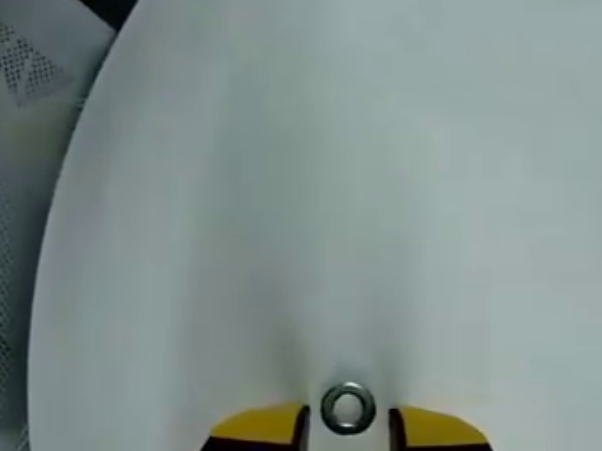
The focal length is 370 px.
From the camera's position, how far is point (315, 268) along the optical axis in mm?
137

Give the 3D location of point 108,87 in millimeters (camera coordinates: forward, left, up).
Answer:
(193, 117, 84)

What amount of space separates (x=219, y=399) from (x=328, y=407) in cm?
3.9

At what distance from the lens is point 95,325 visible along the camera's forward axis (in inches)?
5.40

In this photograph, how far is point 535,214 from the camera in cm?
13.7

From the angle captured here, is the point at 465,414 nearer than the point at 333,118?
Yes

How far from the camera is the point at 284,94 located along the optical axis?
0.173m

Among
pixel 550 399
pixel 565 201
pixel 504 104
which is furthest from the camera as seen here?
pixel 504 104

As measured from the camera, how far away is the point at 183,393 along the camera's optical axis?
0.124 metres

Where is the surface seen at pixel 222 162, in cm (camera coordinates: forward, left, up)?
(16.0, 3.5, 2.8)

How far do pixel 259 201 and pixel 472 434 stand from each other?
114 millimetres

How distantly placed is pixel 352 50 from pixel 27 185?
19.3 cm

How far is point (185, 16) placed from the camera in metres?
0.212

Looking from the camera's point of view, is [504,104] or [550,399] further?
[504,104]

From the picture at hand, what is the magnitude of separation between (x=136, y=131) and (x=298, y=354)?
13.5 centimetres

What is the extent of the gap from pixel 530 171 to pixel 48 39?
0.922 ft

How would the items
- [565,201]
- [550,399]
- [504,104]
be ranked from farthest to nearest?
1. [504,104]
2. [565,201]
3. [550,399]

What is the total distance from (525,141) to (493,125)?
0.057 ft

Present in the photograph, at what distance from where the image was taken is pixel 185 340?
0.131 m

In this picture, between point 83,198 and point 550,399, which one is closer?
point 550,399

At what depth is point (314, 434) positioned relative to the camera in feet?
0.375

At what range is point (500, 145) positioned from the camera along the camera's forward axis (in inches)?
5.97

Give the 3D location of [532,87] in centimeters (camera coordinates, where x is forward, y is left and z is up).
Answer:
(16.5, -12.3, 7.8)
